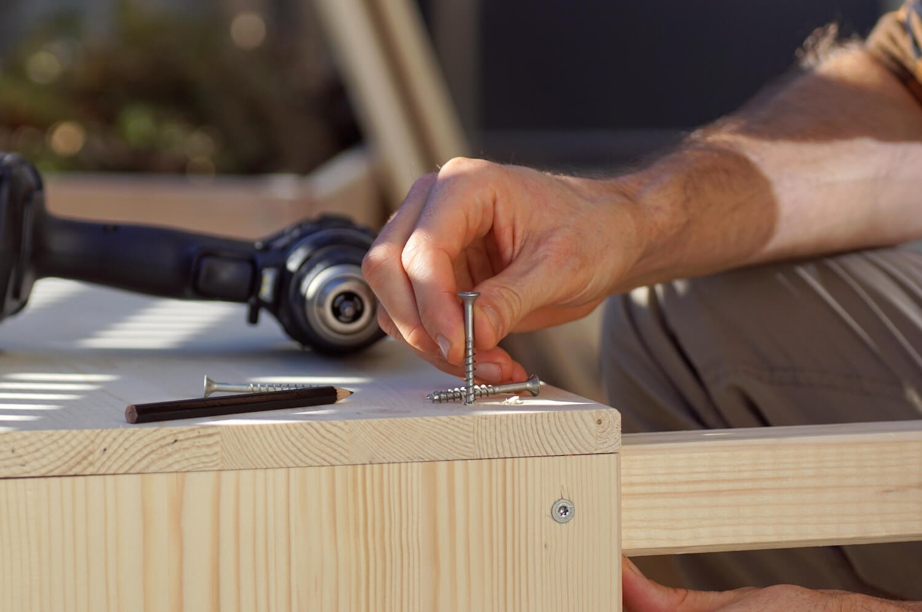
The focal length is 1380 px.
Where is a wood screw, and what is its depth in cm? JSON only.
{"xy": [468, 344], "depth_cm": 59.1}
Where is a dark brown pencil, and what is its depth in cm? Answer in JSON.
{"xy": [233, 405], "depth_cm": 58.3}
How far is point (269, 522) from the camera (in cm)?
56.1
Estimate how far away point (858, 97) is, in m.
0.850
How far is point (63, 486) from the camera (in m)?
0.550
